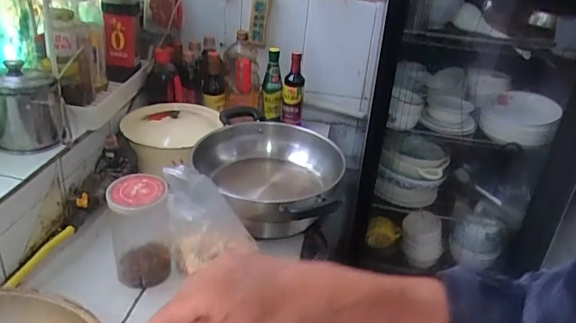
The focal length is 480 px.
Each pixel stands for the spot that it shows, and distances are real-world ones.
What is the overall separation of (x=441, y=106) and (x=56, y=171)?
0.883 m

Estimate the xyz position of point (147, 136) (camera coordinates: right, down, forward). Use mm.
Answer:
(-321, -58, 1097)

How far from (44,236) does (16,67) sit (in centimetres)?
32.4

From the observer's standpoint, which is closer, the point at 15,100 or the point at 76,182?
the point at 15,100

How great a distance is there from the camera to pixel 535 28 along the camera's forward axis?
3.340ft

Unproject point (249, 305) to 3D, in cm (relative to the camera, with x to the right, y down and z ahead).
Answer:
(-2.7, 10.1, 33.7)

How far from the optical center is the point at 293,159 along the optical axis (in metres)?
1.127

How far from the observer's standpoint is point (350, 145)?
1.542m

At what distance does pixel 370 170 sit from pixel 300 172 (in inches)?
8.06

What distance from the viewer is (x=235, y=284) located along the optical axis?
0.347 meters

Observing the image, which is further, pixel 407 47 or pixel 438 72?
pixel 438 72

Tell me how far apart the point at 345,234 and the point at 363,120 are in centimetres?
41.1

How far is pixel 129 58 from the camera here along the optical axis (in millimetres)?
1247

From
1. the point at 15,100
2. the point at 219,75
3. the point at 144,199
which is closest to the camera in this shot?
the point at 144,199

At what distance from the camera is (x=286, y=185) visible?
43.03 inches

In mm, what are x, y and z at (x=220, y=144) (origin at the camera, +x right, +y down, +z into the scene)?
(-152, -38, 1084)

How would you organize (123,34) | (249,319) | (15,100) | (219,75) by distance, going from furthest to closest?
(219,75) → (123,34) → (15,100) → (249,319)

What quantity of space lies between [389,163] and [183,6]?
0.796 meters

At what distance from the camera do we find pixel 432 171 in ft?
3.938

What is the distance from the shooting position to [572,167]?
1.057 metres

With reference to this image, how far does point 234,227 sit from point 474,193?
0.786m

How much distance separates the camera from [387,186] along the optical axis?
122.1 centimetres
